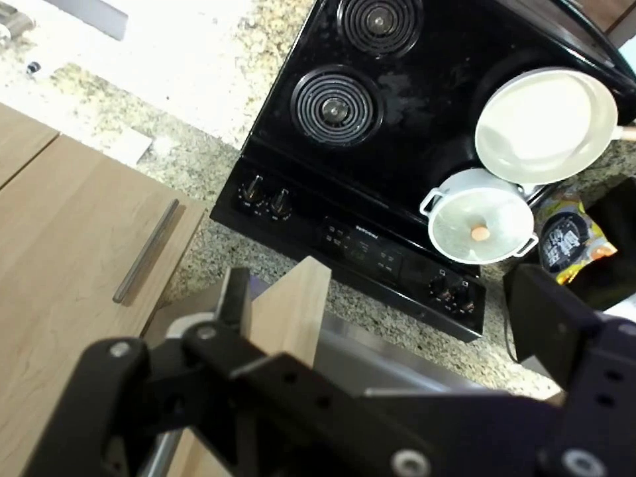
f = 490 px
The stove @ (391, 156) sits 49.2 inches from the camera.
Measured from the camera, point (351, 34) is 42.2 inches away.
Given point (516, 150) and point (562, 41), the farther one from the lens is point (516, 150).
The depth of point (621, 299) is 46.4 inches.
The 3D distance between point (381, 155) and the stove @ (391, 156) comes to 0.9 inches.
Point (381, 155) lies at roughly 49.3 inches from the camera.
